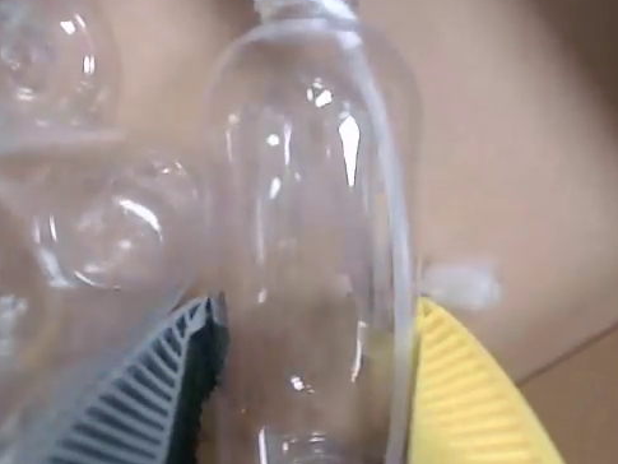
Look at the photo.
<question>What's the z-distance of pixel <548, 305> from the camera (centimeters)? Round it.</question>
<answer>12 centimeters</answer>
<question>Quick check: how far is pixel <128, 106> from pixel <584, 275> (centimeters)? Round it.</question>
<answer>10 centimeters</answer>
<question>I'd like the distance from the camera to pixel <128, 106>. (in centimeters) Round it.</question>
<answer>12 centimeters</answer>
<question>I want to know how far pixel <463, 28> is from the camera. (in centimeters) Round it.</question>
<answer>11 centimeters</answer>
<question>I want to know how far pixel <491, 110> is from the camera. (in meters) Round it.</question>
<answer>0.11 meters</answer>
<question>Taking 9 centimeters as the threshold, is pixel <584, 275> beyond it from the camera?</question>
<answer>Yes</answer>
